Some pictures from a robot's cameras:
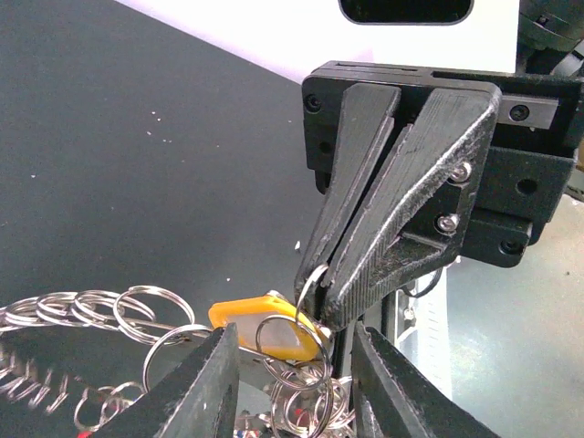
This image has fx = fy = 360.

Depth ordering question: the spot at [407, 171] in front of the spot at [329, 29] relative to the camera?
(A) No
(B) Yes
B
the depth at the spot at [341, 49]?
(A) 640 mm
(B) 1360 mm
A
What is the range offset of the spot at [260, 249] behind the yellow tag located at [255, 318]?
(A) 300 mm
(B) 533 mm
A
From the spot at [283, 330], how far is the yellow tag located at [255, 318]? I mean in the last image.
9 mm
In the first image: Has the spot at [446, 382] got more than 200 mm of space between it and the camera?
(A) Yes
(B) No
A
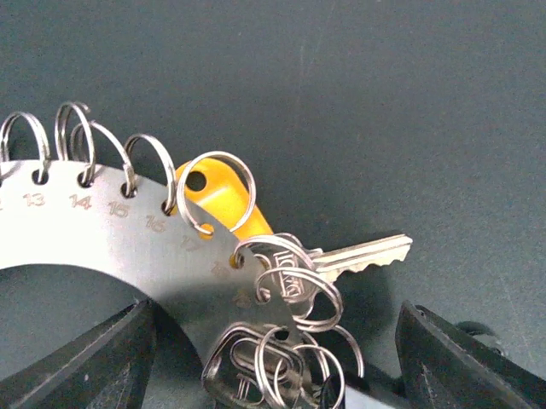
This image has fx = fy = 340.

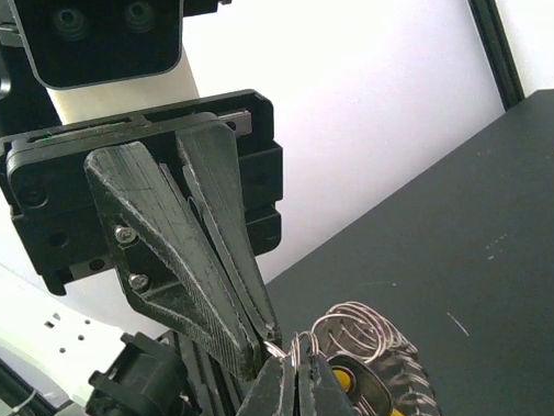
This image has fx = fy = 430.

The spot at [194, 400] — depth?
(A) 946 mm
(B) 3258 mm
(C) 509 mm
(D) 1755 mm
C
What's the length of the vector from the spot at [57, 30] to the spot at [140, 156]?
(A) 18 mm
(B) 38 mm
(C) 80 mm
B
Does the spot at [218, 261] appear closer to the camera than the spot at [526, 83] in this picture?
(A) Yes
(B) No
A
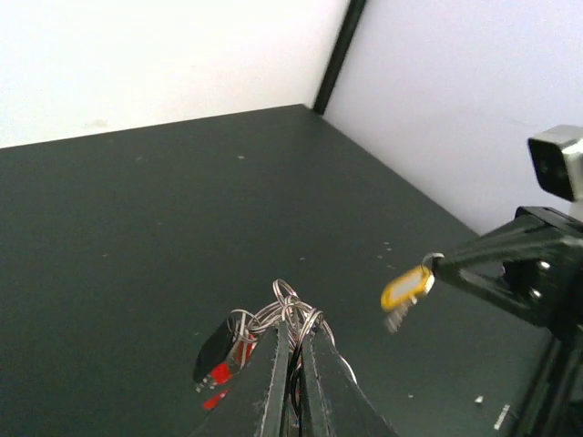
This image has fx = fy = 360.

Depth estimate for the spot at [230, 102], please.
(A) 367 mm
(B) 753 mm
B
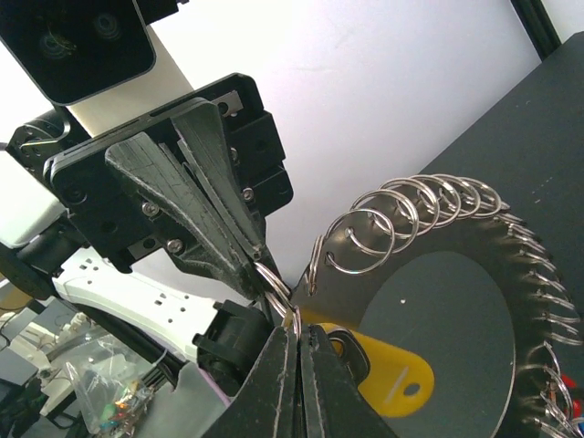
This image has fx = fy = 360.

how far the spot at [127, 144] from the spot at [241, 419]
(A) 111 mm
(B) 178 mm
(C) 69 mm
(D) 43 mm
A
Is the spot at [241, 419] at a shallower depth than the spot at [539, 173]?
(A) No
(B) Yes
B
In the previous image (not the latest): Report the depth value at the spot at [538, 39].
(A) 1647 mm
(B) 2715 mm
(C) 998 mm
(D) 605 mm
D
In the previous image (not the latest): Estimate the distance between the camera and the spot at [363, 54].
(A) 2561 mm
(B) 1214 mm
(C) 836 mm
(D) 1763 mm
C
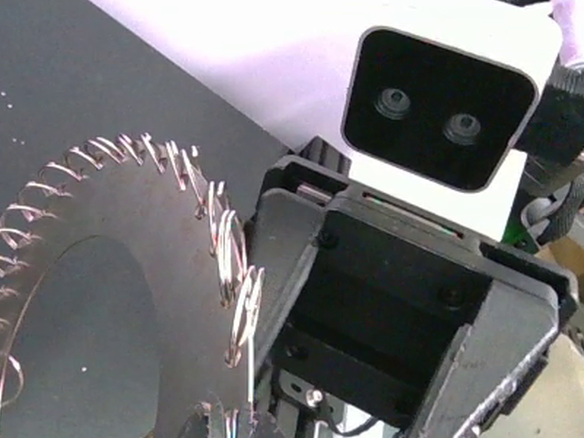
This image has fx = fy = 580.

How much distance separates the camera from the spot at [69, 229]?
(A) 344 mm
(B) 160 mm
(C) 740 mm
B
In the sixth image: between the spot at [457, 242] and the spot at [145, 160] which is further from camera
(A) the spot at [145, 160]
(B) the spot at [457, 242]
B
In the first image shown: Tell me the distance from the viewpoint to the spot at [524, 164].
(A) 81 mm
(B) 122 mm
B
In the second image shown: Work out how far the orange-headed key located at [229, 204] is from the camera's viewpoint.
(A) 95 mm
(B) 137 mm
A
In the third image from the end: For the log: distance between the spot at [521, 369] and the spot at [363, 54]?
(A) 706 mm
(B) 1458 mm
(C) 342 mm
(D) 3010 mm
A
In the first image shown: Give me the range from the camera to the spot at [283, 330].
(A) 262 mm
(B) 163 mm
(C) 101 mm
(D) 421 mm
C
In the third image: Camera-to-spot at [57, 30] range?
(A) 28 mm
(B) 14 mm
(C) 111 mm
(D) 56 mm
C
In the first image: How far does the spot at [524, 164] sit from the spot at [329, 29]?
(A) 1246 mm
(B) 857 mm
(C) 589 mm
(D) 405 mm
C
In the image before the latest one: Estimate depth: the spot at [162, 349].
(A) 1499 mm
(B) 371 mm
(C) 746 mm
C
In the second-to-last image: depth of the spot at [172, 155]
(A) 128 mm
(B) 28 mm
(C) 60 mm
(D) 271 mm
A
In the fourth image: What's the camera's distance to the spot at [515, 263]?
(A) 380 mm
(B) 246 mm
B
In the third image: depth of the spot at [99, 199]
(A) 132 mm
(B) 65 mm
A
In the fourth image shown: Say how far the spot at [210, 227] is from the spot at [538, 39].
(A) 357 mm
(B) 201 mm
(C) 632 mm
C
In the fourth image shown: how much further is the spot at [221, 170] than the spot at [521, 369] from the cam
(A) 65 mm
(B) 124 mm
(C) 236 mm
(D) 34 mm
B
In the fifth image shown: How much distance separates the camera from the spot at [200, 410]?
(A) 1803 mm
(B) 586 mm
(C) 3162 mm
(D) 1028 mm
B
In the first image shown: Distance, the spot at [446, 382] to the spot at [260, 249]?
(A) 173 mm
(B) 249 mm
B
